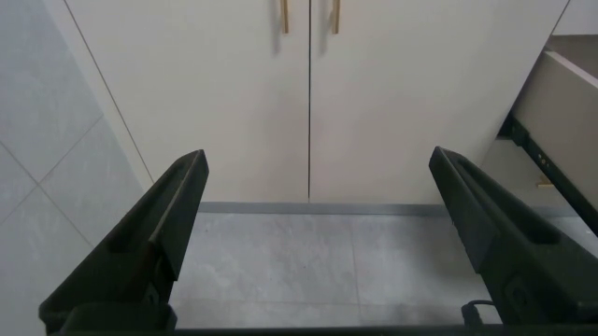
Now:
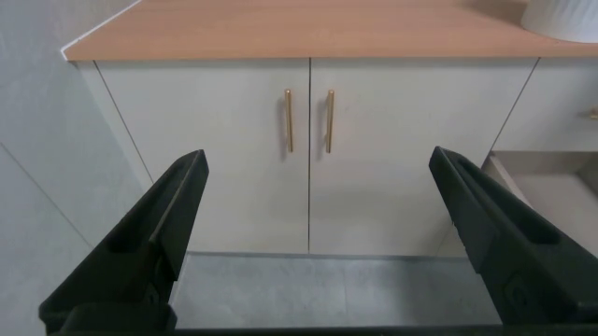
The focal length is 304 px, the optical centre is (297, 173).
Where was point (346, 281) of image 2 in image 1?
[353, 238]
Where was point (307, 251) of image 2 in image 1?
[308, 199]
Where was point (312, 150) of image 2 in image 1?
[314, 38]
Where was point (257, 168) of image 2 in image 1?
[243, 70]
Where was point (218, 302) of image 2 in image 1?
[199, 262]
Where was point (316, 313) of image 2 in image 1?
[318, 273]
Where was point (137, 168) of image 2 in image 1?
[91, 74]
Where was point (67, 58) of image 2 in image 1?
out of view
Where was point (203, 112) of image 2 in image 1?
out of view
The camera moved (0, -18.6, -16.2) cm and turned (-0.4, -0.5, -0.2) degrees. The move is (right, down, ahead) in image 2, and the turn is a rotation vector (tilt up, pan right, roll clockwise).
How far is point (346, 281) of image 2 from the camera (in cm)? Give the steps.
Match in image 1: (353, 238)
Lens distortion: small
With the camera's turn undone = (353, 238) rotated by (0.4, 0.5, 0.2) degrees = (355, 236)
Disparity in y = 236 − 281 = -45 px
Pixels from centre = 236 − 173 = 63 px
Depth = (focal length × move down − pixels from centre × move ahead) / disparity = (304 × (-18.6) − 63 × (-16.2)) / (-45) = (-5654.4 − (-1020.6)) / (-45) = -4633.8 / (-45) = 103.0 cm
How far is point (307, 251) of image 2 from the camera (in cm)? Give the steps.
Match in image 1: (308, 199)
Lens distortion: small
With the camera's turn undone = (308, 199) rotated by (0.4, 0.5, 0.2) degrees = (311, 197)
Disparity in y = 197 − 251 = -54 px
Pixels from centre = 197 − 173 = 24 px
Depth = (focal length × move down − pixels from centre × move ahead) / disparity = (304 × (-18.6) − 24 × (-16.2)) / (-54) = (-5654.4 − (-388.8)) / (-54) = -5265.6 / (-54) = 97.5 cm
